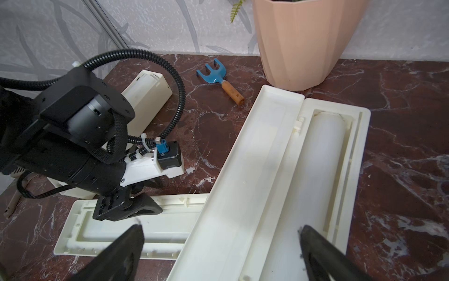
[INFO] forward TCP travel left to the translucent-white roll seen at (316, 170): 13 centimetres
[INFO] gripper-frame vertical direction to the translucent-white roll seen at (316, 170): down
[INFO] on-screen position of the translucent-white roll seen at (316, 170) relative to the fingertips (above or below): above
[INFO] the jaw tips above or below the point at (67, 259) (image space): above
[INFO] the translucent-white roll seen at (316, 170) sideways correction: right 14 centimetres
